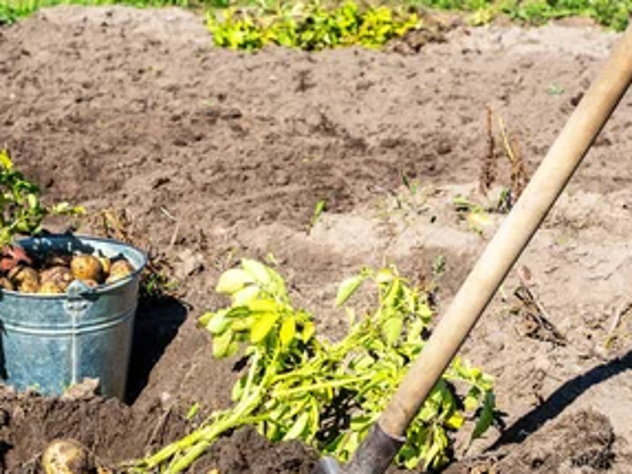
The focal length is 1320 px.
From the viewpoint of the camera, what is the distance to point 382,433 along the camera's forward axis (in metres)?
2.86

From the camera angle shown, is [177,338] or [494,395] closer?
[494,395]

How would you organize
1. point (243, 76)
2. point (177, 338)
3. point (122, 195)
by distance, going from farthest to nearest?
point (243, 76) > point (122, 195) > point (177, 338)

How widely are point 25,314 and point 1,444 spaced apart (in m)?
0.35

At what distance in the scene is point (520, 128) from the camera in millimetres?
5638

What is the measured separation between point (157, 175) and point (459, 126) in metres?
1.38

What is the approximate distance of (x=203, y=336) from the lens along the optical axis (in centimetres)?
403

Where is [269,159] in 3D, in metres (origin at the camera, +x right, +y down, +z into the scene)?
(-0.19, -0.31, 5.32)

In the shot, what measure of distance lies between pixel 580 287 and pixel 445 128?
1826mm

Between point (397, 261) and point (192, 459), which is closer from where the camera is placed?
point (192, 459)

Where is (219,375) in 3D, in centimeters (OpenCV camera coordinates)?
(-28, 40, 383)

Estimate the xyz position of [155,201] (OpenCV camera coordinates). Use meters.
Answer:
(-0.61, -0.13, 4.97)

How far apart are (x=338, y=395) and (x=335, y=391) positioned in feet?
0.35

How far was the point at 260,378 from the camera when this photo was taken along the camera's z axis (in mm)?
3192

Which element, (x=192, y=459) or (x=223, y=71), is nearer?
(x=192, y=459)

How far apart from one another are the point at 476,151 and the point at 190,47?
247cm

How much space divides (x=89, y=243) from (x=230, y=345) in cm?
101

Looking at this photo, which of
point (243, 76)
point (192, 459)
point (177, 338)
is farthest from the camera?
point (243, 76)

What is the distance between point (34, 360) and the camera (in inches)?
139

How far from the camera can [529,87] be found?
6.29 m

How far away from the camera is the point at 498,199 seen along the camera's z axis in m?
4.72

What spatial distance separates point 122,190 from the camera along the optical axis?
16.8ft

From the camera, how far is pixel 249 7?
816cm
